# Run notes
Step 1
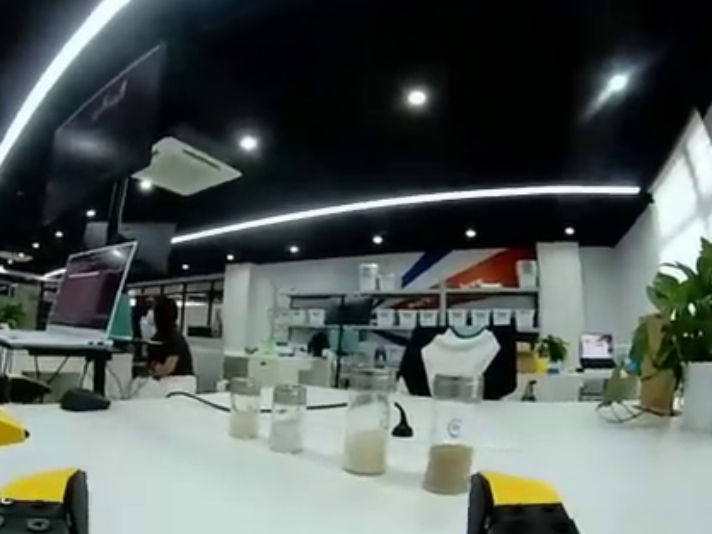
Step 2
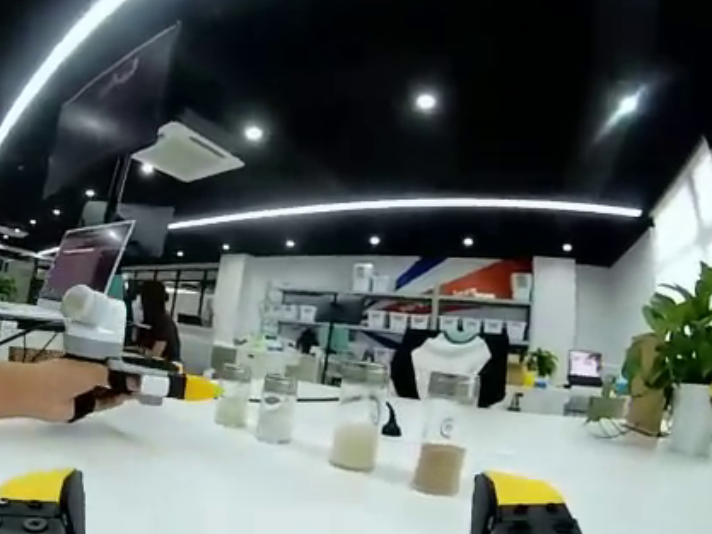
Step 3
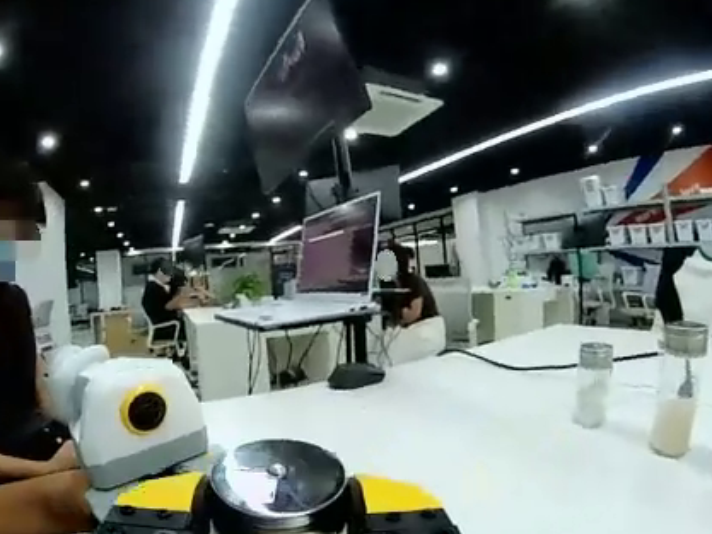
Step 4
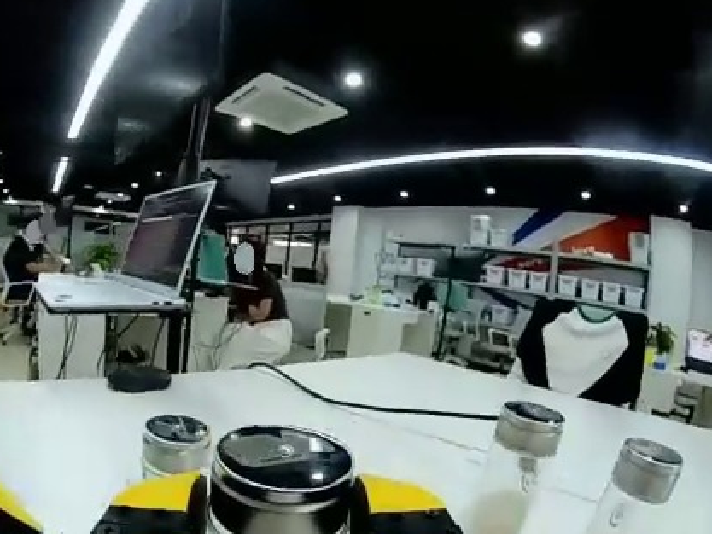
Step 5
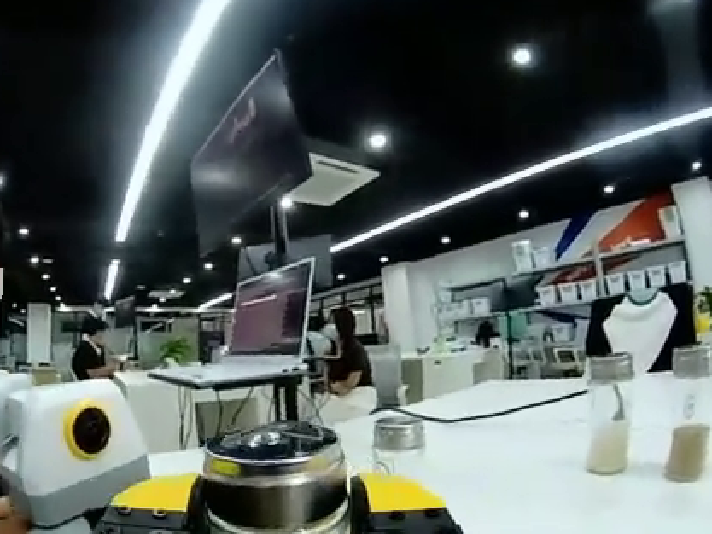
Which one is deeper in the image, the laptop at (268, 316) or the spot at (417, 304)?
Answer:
the spot at (417, 304)
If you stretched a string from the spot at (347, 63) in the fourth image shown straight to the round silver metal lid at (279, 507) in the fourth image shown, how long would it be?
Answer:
3.38 m
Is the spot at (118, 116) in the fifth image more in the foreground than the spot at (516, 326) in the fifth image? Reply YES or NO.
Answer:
YES
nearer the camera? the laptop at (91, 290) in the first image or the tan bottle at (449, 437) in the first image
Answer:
the tan bottle
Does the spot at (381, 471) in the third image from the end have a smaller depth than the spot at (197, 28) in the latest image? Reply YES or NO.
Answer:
YES
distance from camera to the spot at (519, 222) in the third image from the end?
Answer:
5.51 m
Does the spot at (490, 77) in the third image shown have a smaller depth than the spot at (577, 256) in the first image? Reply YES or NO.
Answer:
YES
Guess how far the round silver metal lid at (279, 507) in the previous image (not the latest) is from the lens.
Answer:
0.08 m
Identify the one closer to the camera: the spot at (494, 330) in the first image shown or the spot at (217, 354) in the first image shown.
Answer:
the spot at (494, 330) in the first image shown
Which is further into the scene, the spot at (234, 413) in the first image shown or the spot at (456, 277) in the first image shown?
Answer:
the spot at (456, 277) in the first image shown
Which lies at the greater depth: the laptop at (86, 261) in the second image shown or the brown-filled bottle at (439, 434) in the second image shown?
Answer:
the laptop
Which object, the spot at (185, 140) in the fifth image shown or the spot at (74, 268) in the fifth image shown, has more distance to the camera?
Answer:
the spot at (74, 268) in the fifth image shown
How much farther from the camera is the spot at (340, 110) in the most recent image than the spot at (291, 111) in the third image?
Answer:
2.14 m
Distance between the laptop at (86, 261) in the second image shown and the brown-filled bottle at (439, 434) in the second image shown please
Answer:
0.84 m
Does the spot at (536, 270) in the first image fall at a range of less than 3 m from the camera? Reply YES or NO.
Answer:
NO
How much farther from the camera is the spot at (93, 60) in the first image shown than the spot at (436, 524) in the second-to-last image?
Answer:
1.83 m
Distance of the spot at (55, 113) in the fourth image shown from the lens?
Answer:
3.07 m
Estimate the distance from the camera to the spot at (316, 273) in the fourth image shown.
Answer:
5.95 m
